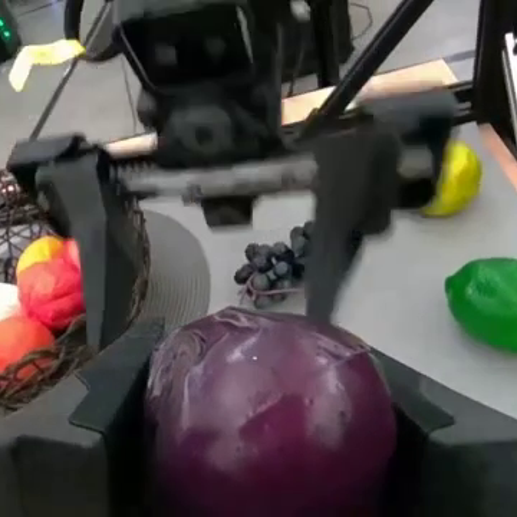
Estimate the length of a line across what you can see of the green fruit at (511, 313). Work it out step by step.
Physical size ≈ 6.8 cm
Opposite edges: (511, 259), (511, 351)
Size in the image = 351 - 259 = 92 px
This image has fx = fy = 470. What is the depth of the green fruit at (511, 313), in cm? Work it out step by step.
Distance = focal length * physical size / size in the image = 470 * 6.8 / 92 = 34.7 cm
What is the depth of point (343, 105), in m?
0.552
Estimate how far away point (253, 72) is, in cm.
18.1
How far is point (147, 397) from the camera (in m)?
0.076
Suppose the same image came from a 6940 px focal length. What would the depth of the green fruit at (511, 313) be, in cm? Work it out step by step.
Distance = focal length * physical size / size in the image = 6940 * 6.8 / 92 = 513.0 cm
